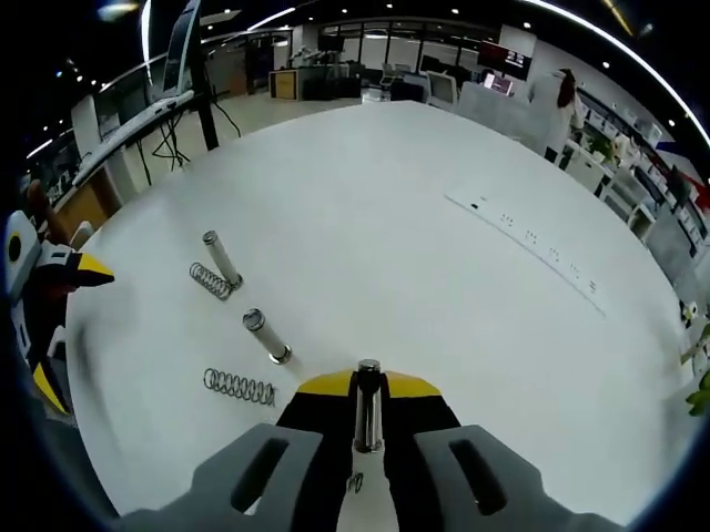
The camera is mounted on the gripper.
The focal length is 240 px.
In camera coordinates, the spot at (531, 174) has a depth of 417 mm.
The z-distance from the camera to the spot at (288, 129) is 437 mm.
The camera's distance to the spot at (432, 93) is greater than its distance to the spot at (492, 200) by 1591 mm.
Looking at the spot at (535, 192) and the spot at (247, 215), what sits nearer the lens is the spot at (247, 215).
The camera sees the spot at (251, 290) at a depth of 183 mm.
